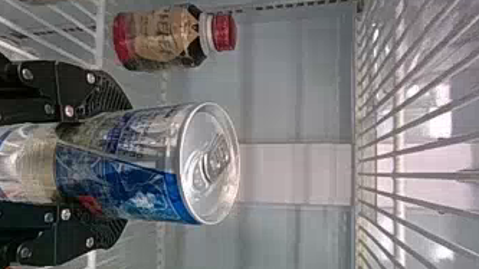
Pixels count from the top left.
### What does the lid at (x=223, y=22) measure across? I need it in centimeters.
Around 2.5 centimeters across.

